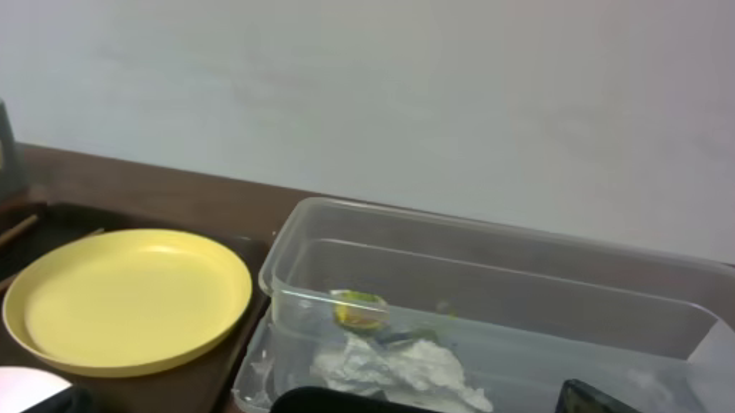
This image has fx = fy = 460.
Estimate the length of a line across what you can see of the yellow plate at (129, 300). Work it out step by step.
Real size ~ 18.0 cm
Opposite edges: (4, 303), (247, 303)
Apparent size = 247 - 4 = 243 px
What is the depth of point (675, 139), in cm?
50.0
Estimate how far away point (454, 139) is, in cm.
55.0
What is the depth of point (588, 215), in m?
0.558
